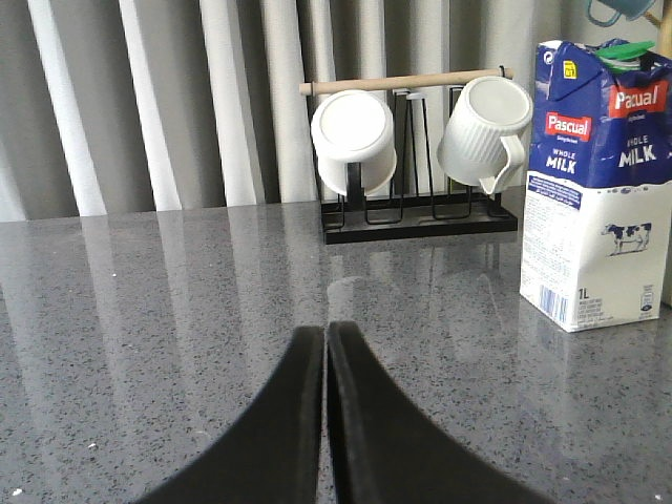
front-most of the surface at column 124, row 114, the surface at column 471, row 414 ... the surface at column 471, row 414
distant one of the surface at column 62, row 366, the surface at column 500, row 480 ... the surface at column 62, row 366
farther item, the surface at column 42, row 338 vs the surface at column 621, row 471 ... the surface at column 42, row 338
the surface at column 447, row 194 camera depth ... 691 mm
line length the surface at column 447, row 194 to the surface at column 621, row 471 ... 467 mm
